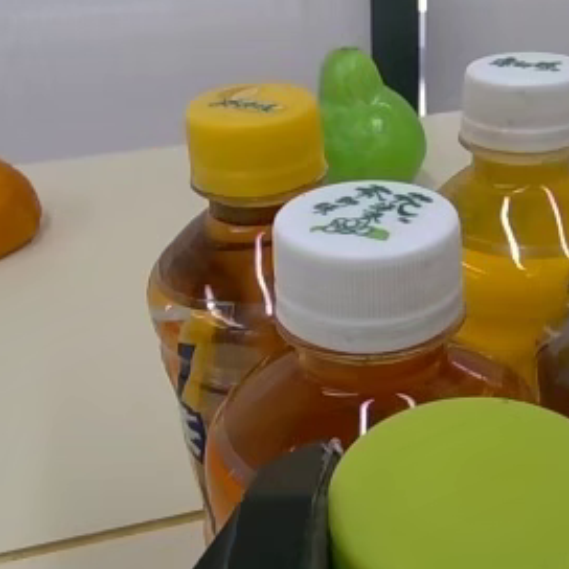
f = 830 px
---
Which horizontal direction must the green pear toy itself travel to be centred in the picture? left
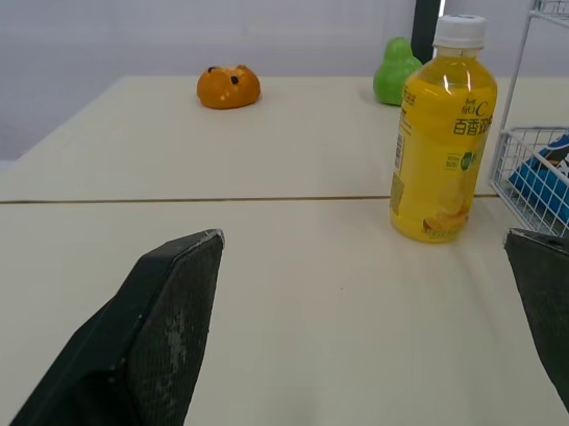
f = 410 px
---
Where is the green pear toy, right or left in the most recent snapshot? right
